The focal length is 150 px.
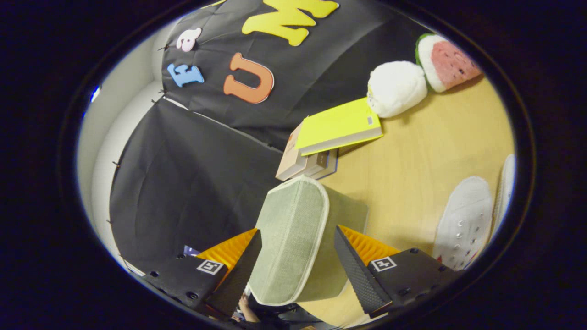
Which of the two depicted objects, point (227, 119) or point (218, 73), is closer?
point (218, 73)

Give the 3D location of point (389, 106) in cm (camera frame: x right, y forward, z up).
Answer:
(19.9, 24.7, 15.7)

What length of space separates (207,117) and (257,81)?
531 millimetres

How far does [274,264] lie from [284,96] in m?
0.709

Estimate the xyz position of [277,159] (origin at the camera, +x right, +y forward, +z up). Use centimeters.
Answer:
(-14.0, 100.1, 7.5)

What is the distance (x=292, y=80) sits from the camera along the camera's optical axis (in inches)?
20.71

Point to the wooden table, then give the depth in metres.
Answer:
(412, 174), 0.214 metres

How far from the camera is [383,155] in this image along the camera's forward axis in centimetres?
30.8

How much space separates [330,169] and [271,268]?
357 mm

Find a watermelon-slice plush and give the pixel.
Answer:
(447,62)

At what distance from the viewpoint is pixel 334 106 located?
59.9 centimetres

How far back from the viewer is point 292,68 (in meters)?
0.461

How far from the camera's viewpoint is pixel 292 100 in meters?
0.628

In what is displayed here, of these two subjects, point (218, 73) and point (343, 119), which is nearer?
point (343, 119)

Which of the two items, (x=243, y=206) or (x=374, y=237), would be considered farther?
(x=243, y=206)

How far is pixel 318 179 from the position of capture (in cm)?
51.2

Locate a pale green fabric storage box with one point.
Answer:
(293, 238)

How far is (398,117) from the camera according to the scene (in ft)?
0.979

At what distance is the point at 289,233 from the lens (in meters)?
0.180

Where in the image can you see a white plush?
(396, 89)

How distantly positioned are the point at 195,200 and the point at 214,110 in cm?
66.8
